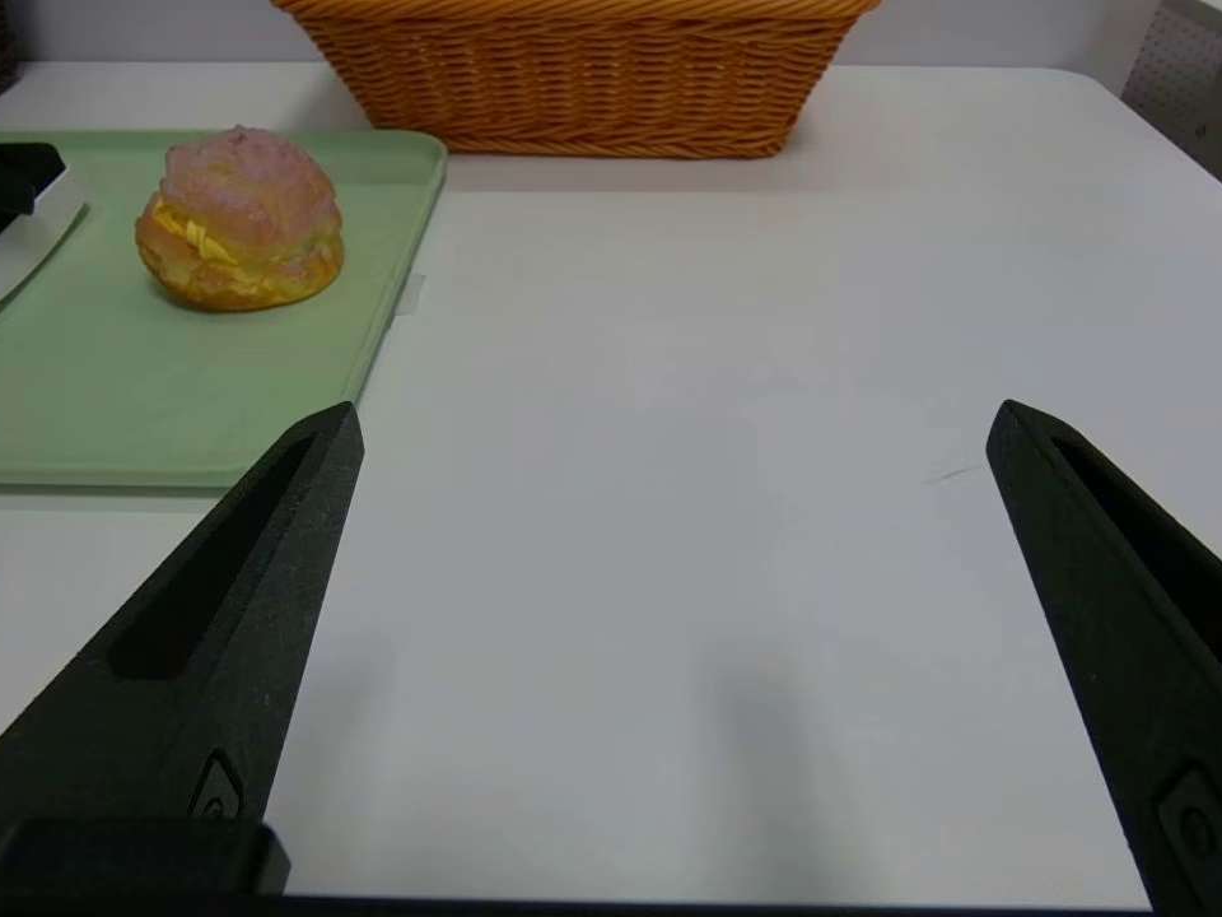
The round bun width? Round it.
8 centimeters
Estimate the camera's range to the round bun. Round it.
32 centimeters
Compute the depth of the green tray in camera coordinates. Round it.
30 centimeters
